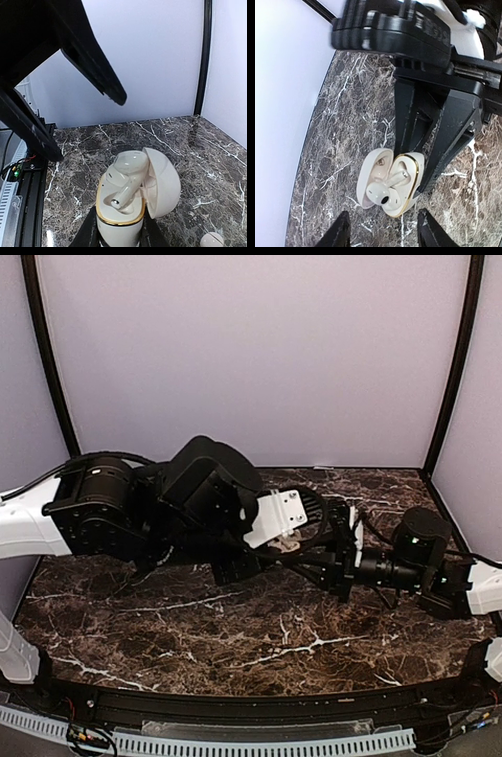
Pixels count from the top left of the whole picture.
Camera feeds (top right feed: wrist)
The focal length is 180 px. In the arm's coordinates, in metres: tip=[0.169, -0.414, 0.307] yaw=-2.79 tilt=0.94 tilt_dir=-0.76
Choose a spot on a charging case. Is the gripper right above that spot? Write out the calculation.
Charging case: at (409, 176)
Where the gripper would land: (406, 211)
Error right in the image ~ 0.006 m
Error up in the image ~ 0.025 m
Image right, in the arm's axes = (cos(yaw), sin(yaw)) = (cos(-2.79), sin(-2.79)) = (-0.939, -0.344)
Image up, in the arm's axes = (-sin(yaw), cos(yaw)) = (0.344, -0.939)
Move = error right * image right + error up * image up = 0.006 * (-0.939, -0.344) + 0.025 * (0.344, -0.939) = (0.003, -0.026) m
Goal = tip + move = (0.169, -0.414) + (0.003, -0.026) = (0.172, -0.440) m
Distance to move = sqrt(0.003**2 + (-0.026)**2) = 0.026 m
Lined up (within 0.02 m)? 0.026 >= 0.02, so no
